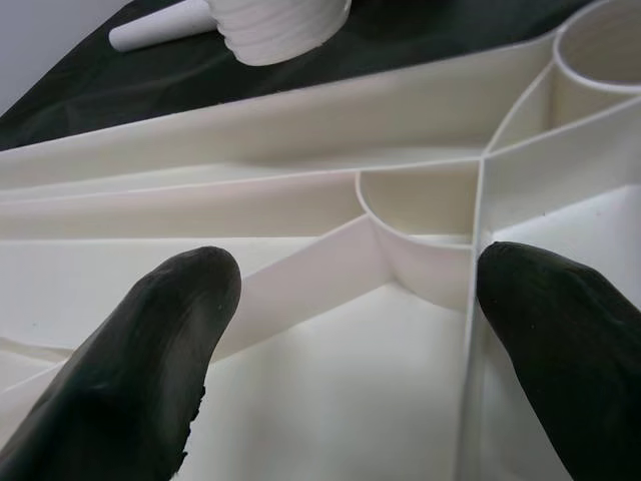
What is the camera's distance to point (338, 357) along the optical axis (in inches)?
4.99

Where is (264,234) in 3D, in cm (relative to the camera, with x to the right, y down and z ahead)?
(-2.4, -0.2, 16.6)

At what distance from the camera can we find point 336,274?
132 millimetres

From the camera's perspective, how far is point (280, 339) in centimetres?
13.9

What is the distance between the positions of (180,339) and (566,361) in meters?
0.067

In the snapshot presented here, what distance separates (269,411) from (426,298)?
0.196 ft

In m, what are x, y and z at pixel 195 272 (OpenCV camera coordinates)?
(-0.026, 0.006, 0.081)

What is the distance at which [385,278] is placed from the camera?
0.438 feet

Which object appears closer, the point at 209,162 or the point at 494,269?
the point at 494,269

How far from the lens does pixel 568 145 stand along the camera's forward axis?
0.105 metres

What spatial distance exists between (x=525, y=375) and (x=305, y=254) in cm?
7.2

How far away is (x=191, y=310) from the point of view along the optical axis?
75mm

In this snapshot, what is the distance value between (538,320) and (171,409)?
68mm

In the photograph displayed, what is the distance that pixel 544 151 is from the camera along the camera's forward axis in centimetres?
10.7

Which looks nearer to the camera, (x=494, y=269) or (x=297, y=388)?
(x=494, y=269)

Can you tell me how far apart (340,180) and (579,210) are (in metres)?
0.073

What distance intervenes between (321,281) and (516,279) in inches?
2.57

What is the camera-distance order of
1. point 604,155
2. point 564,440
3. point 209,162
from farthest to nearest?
point 209,162 → point 604,155 → point 564,440

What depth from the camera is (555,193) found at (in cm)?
11.5

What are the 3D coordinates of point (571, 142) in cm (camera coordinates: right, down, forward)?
(6.5, -2.6, 10.4)

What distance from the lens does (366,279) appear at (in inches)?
5.24

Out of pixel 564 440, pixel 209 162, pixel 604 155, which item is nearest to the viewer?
pixel 564 440
